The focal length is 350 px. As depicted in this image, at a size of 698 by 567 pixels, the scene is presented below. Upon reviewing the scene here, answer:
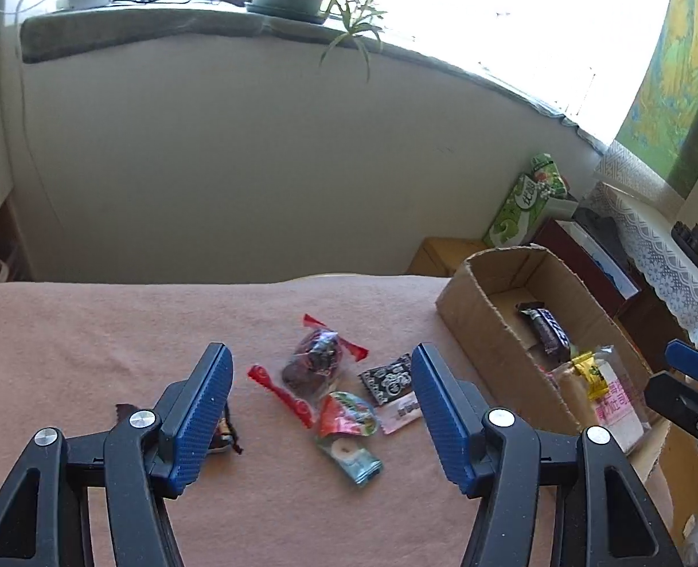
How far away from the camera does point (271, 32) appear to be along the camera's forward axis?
436 millimetres

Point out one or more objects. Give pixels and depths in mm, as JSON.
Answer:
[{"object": "black patterned packet", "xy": [387, 377], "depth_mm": 256}]

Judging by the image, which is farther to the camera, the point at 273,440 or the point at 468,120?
the point at 468,120

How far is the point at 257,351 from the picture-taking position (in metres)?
0.250

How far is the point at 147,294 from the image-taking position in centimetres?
25.0

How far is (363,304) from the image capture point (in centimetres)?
31.3

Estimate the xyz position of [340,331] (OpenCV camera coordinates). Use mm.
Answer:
(-6, 39, 287)

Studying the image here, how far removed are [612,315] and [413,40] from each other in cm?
125.0

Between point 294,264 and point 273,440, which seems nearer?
point 273,440

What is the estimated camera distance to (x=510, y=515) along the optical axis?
0.161 feet

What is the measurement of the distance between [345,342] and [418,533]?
0.147m

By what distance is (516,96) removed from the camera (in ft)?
2.190

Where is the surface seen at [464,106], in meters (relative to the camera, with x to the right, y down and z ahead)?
(0.253, -0.369, 0.653)

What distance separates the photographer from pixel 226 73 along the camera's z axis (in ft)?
1.519

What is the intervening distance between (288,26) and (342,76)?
0.440 feet

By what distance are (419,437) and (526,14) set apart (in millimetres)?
1889

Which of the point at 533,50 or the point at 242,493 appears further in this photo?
the point at 533,50

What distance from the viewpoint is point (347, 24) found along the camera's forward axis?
1.190ft
